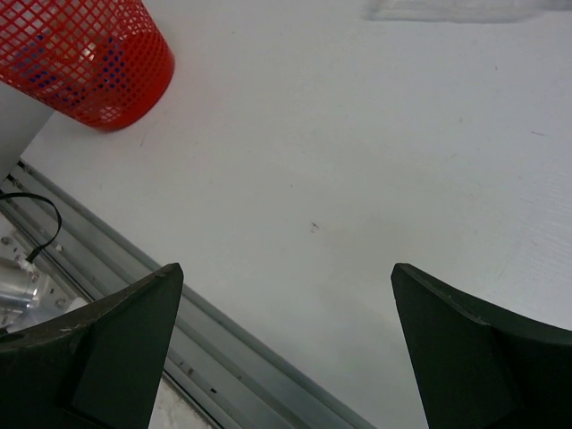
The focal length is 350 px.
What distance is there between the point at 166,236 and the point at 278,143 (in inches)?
6.57

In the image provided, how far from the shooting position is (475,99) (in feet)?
1.076

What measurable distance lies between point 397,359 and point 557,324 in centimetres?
11.1

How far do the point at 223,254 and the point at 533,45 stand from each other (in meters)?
0.361

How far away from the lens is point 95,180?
498 mm

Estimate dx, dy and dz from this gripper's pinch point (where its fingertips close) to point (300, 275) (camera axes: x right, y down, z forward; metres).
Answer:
(0.012, 0.031, 0.175)

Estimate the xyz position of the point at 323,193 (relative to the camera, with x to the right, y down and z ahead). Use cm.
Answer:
(3.2, -2.3, 34.9)

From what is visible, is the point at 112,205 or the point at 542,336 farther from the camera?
the point at 112,205

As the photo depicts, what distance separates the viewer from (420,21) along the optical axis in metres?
0.391

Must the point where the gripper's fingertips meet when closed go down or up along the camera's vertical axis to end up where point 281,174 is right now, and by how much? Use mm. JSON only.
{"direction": "up", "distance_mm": 68}

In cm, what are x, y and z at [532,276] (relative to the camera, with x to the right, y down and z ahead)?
(17.8, 4.4, 25.5)

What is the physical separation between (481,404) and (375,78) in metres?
0.364

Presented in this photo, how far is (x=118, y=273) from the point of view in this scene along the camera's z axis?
0.412 metres

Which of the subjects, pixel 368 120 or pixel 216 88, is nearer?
pixel 368 120

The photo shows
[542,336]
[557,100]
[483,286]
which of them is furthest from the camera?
[557,100]

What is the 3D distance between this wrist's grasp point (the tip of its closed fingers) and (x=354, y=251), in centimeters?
17.5

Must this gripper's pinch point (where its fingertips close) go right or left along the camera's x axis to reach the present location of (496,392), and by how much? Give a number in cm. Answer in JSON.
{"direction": "right", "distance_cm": 4.6}

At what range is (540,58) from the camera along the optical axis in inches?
12.61

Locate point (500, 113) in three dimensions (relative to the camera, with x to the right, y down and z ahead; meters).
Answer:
(0.190, -0.094, 0.313)

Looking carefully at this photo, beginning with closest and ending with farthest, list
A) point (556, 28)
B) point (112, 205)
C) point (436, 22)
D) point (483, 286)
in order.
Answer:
point (483, 286)
point (556, 28)
point (436, 22)
point (112, 205)

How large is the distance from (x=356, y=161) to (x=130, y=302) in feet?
0.928

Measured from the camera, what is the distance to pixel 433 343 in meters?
0.106

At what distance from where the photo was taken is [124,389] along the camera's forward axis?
0.099m

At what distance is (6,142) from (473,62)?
782 millimetres

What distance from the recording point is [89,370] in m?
0.083

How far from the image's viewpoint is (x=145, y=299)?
0.113 m
